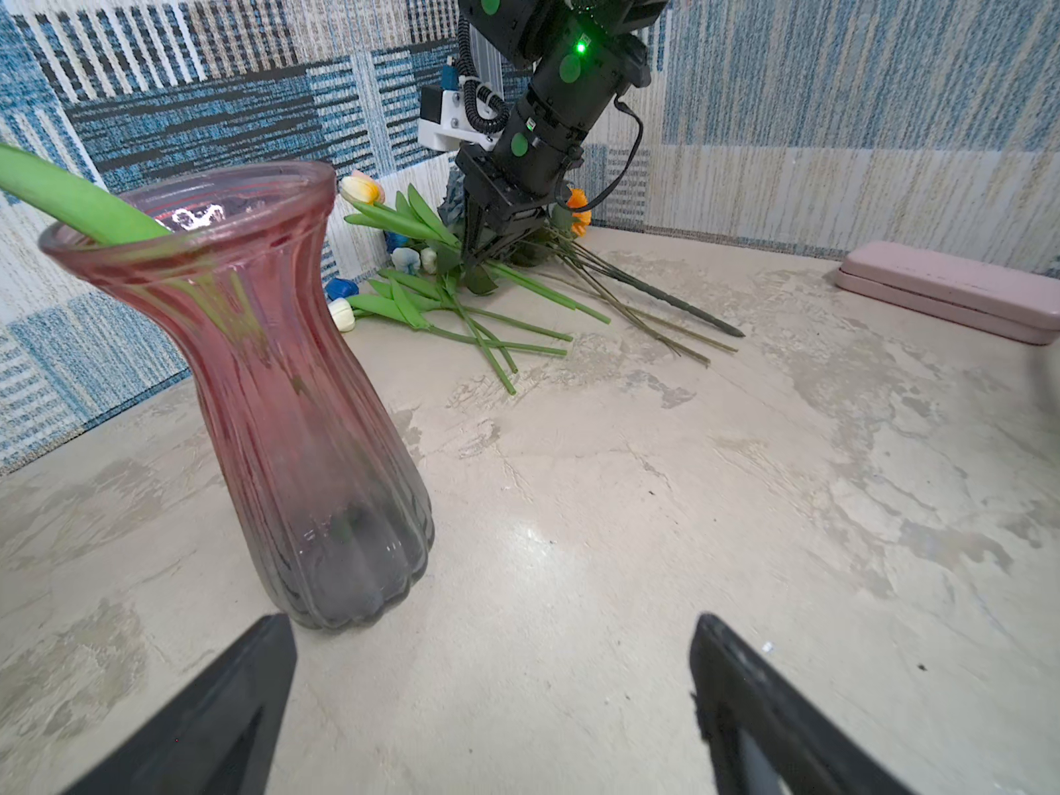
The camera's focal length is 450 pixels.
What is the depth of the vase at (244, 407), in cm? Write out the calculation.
Real size ≈ 21.8 cm
Endpoints: (178, 179), (308, 626)
Size in pixels = √((308 - 178)² + (626 - 179)²) = 466 px
Distance = focal length · real size / size in pixels = 450 · 21.8 / 466 = 21.1 cm
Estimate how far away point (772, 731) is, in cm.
7.0
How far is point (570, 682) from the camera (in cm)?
22.4
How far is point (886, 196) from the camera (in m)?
0.507
